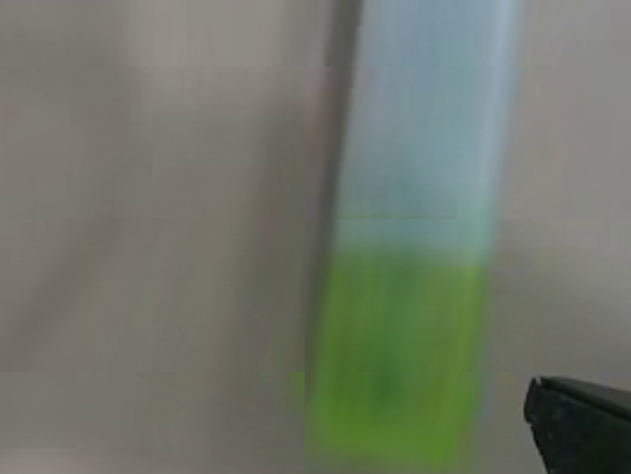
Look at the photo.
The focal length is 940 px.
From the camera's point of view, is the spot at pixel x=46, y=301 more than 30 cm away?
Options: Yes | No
No
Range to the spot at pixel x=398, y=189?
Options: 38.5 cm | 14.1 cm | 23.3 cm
14.1 cm
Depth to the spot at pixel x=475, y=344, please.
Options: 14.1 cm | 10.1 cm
14.1 cm
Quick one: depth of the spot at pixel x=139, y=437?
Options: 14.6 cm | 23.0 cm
14.6 cm
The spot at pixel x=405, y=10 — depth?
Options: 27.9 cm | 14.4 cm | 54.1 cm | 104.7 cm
14.4 cm
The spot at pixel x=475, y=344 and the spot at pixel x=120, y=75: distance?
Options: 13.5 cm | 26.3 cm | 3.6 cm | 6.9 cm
6.9 cm
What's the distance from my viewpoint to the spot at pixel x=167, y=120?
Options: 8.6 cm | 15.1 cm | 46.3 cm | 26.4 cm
15.1 cm
